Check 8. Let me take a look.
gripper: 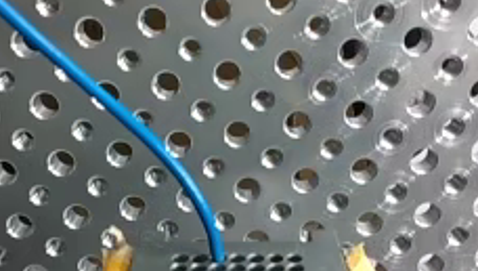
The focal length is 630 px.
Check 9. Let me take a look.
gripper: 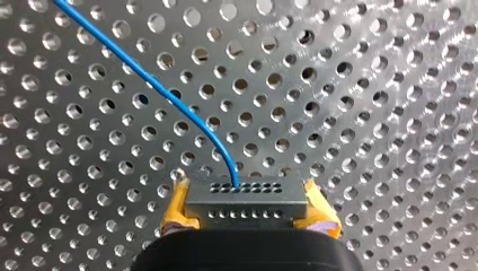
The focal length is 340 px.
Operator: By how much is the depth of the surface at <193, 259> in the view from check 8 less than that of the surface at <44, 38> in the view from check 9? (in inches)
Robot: 2.4 inches.
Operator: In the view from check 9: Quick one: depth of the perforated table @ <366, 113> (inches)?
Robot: 8.2 inches.
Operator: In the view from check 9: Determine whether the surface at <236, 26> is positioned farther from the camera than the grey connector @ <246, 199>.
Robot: Yep.
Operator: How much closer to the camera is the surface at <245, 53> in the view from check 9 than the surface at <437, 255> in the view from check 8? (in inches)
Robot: 1.3 inches.
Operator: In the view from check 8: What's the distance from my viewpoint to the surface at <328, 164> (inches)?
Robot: 8.5 inches.
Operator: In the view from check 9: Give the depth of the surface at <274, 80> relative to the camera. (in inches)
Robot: 8.0 inches.
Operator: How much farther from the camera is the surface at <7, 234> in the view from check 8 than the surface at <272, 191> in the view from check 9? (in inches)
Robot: 3.6 inches.
